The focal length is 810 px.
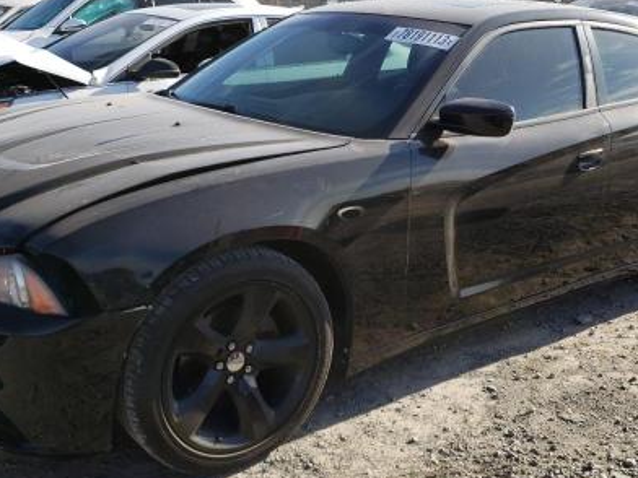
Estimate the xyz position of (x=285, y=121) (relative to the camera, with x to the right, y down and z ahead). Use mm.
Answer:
(-141, -501, 3431)

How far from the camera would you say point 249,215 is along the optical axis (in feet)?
9.03

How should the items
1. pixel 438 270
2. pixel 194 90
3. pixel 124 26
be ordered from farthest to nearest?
pixel 124 26 > pixel 194 90 > pixel 438 270

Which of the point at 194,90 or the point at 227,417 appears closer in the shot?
the point at 227,417

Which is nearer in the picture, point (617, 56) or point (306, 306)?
point (306, 306)

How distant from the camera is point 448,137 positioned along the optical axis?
334 centimetres

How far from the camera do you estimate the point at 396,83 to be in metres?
3.47

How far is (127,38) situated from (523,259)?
4.61m

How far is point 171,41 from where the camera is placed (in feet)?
22.2

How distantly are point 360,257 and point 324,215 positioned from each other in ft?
0.78

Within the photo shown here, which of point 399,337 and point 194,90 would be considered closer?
point 399,337

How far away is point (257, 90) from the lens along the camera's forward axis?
3.78 meters

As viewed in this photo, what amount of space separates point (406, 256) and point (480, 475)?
2.84ft

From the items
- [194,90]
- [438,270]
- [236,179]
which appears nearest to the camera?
[236,179]

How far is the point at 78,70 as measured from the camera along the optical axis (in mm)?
6309

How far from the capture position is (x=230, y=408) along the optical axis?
2.93 meters

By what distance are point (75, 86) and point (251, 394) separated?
4.09 m

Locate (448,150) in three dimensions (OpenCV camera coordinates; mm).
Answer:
(532, -365, 3325)

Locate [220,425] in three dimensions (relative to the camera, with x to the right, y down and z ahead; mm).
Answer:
(-352, 666, 2929)

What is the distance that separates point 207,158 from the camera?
2.92 m

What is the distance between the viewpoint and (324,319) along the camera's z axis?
300 cm

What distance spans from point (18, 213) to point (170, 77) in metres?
3.32

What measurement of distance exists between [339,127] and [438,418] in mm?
1268
